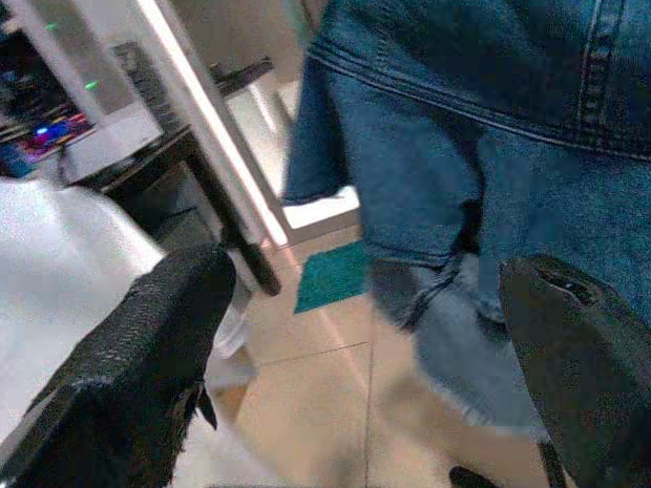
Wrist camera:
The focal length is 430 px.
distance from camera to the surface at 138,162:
43.7 inches
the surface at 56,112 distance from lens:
42.2 inches
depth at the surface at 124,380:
2.4 inches
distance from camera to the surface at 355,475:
36.0 inches
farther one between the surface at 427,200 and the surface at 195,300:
The surface at 427,200
